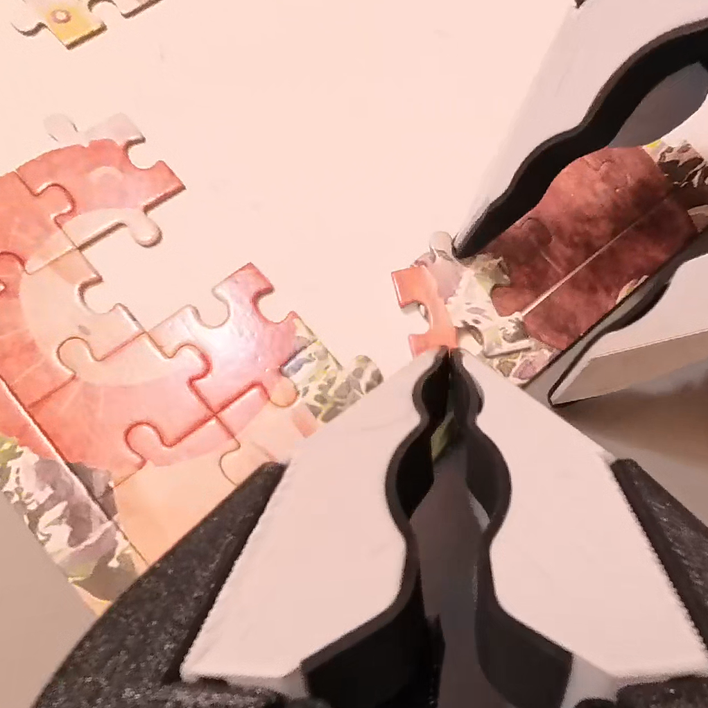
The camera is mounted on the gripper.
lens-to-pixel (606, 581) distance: 0.07 metres
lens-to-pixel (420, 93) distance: 0.19 metres
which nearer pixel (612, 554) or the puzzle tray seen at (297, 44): pixel (612, 554)
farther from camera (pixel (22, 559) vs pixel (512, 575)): pixel (22, 559)
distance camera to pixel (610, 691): 0.05 metres
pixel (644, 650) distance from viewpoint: 0.06 metres
